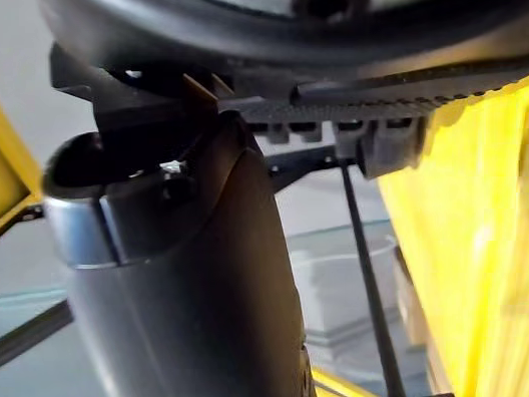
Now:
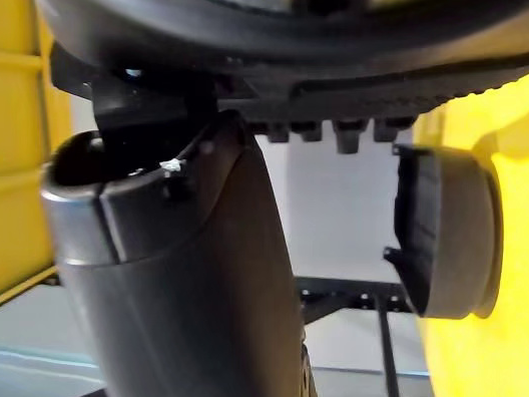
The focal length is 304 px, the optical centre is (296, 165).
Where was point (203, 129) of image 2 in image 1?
on the gripper
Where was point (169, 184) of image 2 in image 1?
on the gripper
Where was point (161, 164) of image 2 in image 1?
on the gripper
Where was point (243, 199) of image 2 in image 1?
on the gripper
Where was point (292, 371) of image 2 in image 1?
on the gripper
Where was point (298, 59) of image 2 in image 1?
on the gripper
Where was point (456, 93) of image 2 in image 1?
on the gripper
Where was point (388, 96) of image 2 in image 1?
on the gripper
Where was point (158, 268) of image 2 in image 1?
on the gripper
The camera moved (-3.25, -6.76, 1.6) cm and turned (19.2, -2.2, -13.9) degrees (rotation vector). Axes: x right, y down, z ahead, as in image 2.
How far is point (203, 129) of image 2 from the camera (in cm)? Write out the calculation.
Match in image 1: it moves with the camera, so can't triangulate
Depth by eye ≈ 6.4 cm
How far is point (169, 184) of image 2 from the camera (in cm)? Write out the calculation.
Match in image 1: it moves with the camera, so can't triangulate
Depth by eye ≈ 5.2 cm
